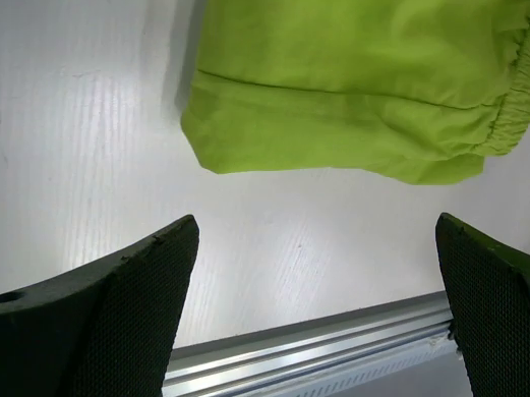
Prompt: In order to align with the shorts @ (377, 47), should the arm translate left or right? Reply in plain English.
Response: For the shorts @ (377, 47), it's right.

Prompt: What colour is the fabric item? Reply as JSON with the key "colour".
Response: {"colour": "lime green"}

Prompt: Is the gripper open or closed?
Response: Open

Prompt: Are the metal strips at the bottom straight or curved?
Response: Long and straight

